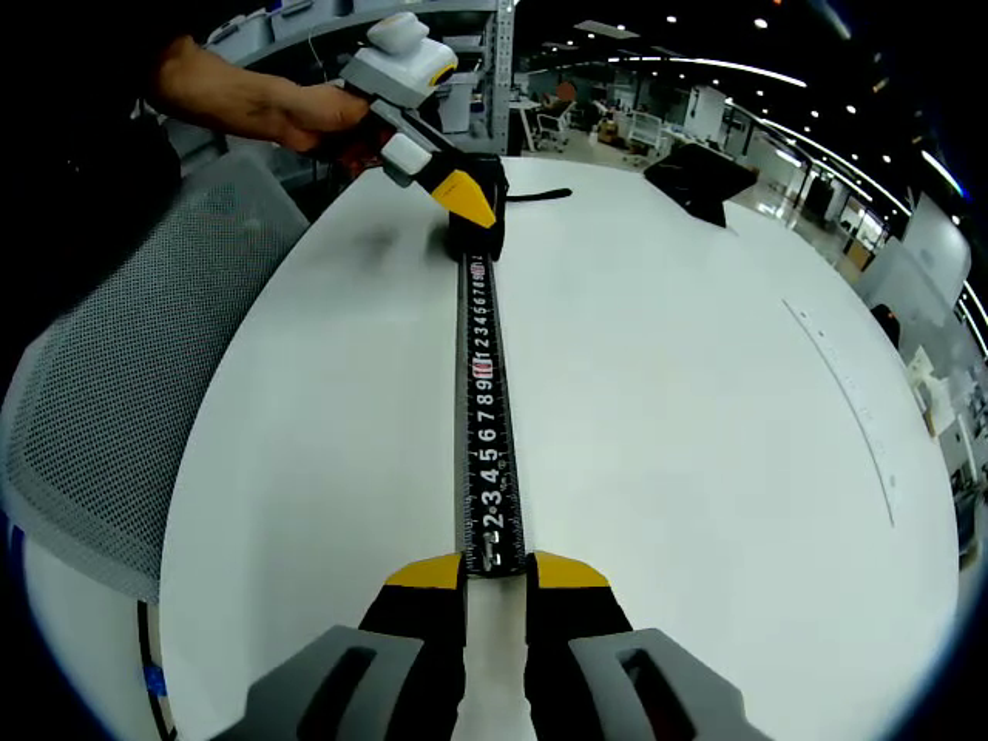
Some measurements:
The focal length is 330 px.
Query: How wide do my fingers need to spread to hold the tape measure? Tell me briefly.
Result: About 24 millimetres, judging by the image.
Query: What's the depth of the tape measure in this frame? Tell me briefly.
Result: It's 124 millimetres away.
